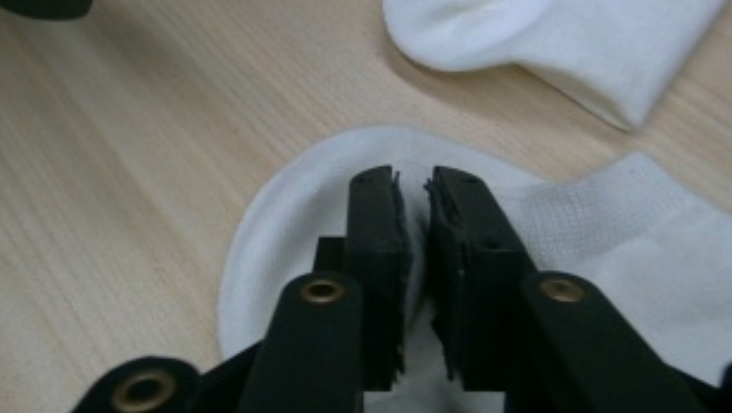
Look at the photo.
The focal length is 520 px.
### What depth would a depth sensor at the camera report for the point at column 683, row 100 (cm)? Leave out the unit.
13.0

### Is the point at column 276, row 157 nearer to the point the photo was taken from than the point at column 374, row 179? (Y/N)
N.

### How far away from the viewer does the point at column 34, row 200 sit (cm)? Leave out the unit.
12.9

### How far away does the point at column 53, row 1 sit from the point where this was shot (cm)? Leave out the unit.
9.1

